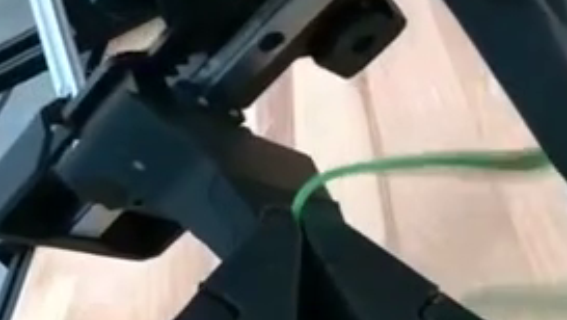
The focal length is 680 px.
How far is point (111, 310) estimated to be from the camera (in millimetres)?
349

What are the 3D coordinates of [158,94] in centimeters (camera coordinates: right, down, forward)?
(-2.7, -1.4, 14.4)

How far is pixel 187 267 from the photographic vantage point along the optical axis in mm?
346

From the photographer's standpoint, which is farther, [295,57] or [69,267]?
[69,267]

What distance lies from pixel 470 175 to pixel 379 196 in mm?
42

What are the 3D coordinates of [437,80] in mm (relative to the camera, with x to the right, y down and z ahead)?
(80, -42, 360)

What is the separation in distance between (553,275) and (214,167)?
17.0cm

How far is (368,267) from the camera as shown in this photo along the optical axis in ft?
0.28

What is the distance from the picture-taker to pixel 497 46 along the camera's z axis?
10.5 centimetres

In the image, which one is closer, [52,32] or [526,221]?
[526,221]

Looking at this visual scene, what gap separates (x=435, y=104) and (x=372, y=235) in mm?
82

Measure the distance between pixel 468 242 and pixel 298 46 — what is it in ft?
0.50

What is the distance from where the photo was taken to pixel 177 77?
155 millimetres

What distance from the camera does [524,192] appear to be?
287mm

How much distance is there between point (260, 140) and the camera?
160 mm

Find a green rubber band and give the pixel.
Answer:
[505,217]

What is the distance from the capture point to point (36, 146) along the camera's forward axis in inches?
6.10

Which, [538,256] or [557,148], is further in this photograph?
[538,256]
